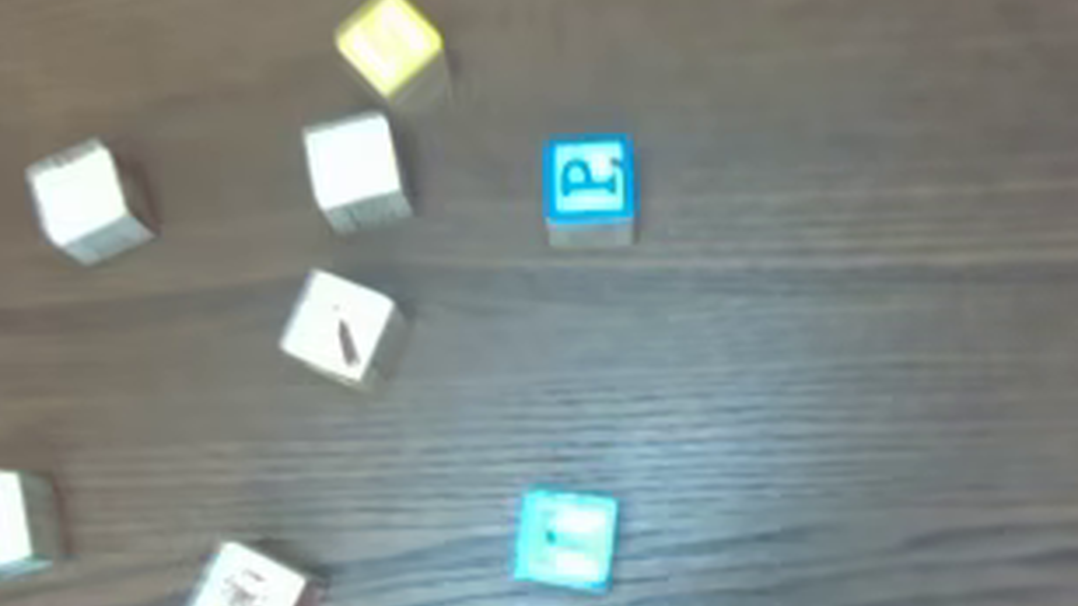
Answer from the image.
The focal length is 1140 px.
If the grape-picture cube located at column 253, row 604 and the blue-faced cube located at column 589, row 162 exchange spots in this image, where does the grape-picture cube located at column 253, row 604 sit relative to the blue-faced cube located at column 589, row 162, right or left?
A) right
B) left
A
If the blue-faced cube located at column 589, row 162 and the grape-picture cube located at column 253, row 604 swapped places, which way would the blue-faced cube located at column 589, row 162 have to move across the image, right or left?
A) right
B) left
B
